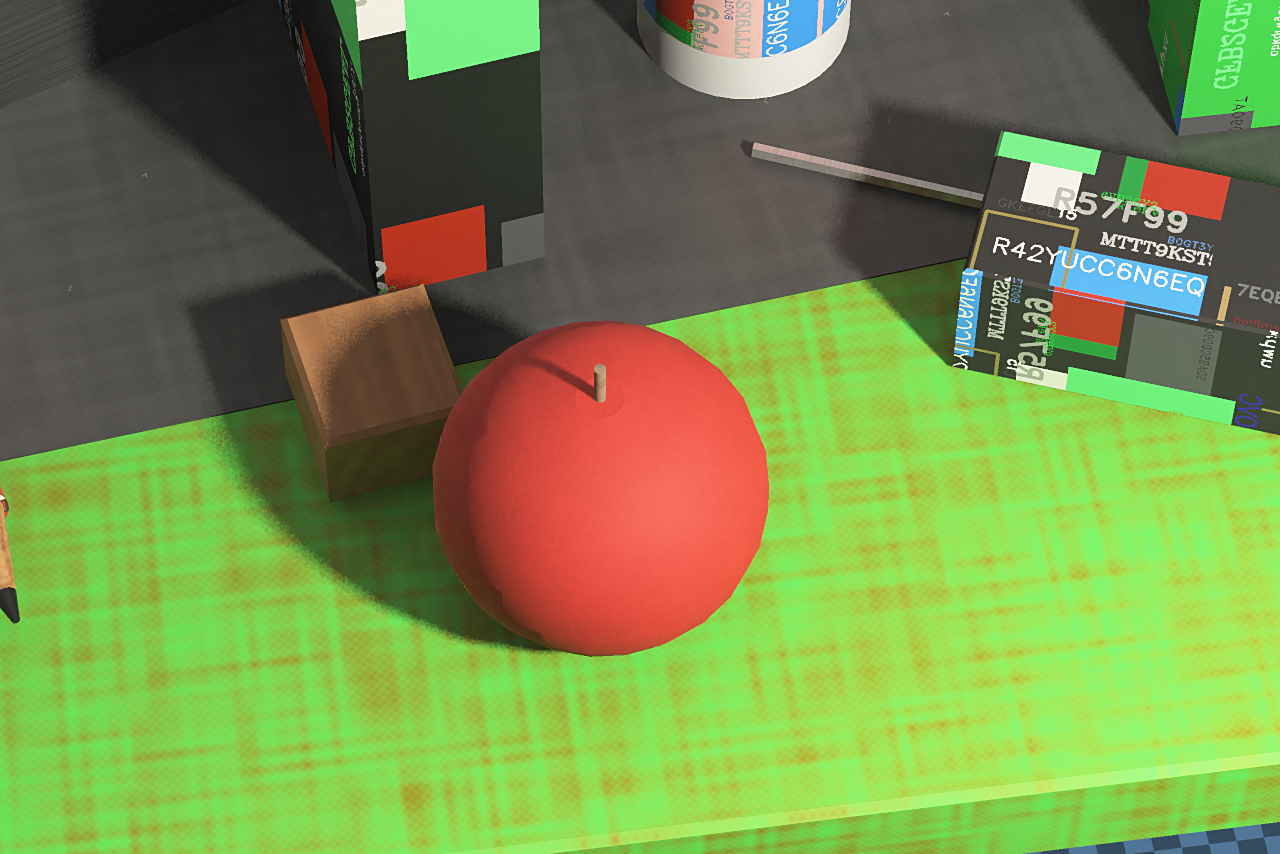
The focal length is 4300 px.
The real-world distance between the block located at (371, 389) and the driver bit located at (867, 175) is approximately 14 cm.
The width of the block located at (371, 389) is 4 cm.
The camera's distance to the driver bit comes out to 101 cm.
